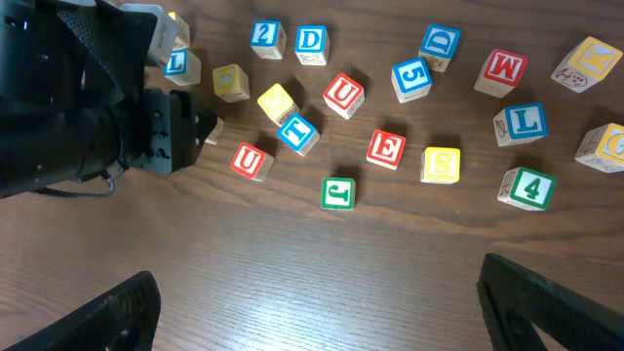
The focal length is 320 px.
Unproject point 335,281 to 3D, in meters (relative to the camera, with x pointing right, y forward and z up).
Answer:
(0.028, 0.324, -0.110)

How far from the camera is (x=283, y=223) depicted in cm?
34.3

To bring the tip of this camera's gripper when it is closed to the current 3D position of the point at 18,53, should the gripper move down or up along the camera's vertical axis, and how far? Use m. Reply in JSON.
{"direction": "up", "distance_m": 0.093}

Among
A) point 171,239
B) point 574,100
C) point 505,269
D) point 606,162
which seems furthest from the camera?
point 171,239

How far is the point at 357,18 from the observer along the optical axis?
0.35 metres

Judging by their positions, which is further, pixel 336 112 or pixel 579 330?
pixel 336 112

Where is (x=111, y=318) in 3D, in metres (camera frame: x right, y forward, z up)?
(-0.047, 0.074, -0.034)

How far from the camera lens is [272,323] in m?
0.33

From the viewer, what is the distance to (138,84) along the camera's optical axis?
24.4 cm

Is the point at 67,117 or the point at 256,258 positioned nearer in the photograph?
the point at 67,117

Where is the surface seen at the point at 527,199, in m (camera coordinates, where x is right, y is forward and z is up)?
(0.188, 0.268, -0.022)

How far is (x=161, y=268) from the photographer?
1.207 feet

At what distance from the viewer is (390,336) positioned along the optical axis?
0.31 metres

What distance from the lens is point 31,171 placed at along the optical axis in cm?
17.7

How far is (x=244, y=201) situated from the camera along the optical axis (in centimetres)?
35.5

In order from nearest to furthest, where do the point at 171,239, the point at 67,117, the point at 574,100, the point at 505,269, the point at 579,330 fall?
1. the point at 579,330
2. the point at 505,269
3. the point at 67,117
4. the point at 574,100
5. the point at 171,239

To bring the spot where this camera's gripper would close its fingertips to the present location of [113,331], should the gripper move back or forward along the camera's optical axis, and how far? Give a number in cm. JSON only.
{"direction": "back", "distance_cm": 2.0}

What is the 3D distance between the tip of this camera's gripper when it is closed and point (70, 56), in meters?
0.17

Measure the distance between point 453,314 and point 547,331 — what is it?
0.863 ft

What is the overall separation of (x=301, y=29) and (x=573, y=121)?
27.9cm

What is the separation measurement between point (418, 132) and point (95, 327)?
0.31 m

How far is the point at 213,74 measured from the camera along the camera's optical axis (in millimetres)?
348

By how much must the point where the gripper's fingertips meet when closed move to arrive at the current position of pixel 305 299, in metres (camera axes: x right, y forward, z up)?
(-0.003, 0.234, -0.096)

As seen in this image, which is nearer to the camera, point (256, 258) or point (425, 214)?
point (425, 214)

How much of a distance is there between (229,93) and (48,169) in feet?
0.63

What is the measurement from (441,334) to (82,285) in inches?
16.39

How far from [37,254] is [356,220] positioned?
414mm
